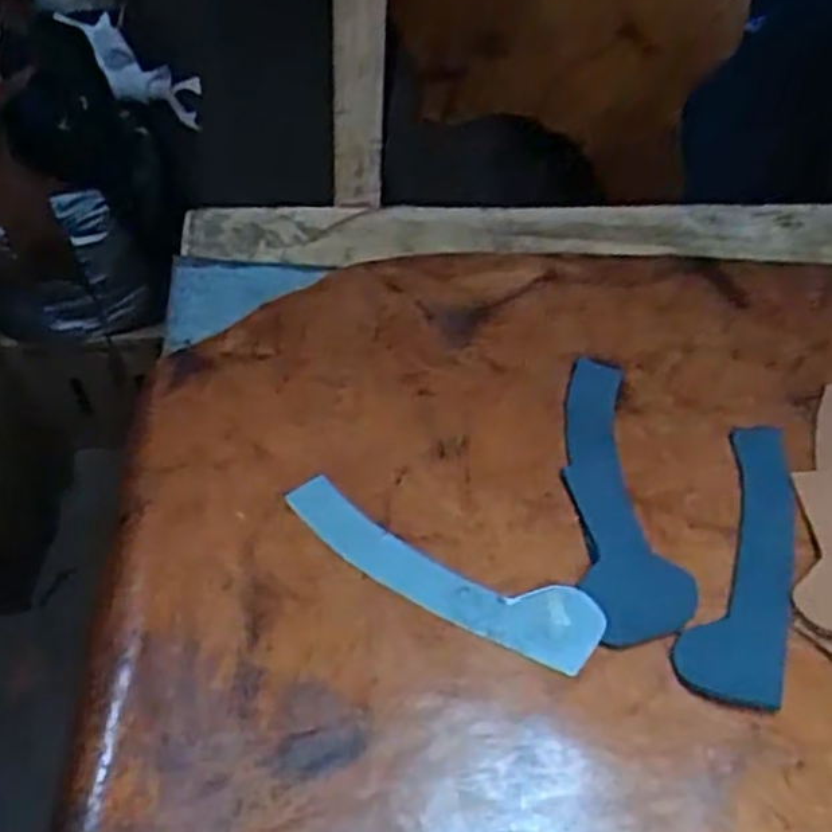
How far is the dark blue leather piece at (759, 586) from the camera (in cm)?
54.2
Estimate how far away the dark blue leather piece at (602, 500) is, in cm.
57.5
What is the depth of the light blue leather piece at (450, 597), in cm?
53.8
